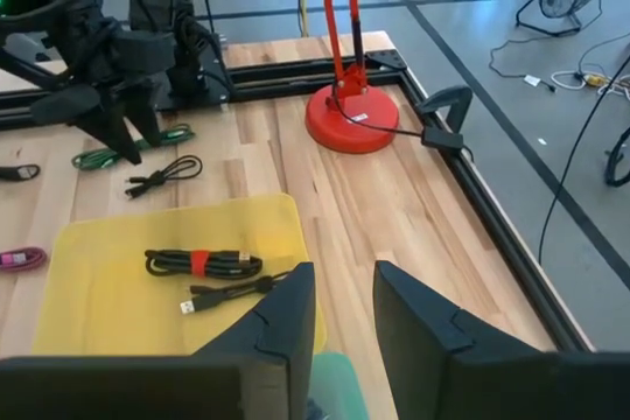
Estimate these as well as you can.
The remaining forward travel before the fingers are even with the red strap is 283 mm.
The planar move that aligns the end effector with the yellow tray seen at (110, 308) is 231 mm left and 188 mm down.
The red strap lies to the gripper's left.
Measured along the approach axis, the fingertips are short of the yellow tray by 253 mm.
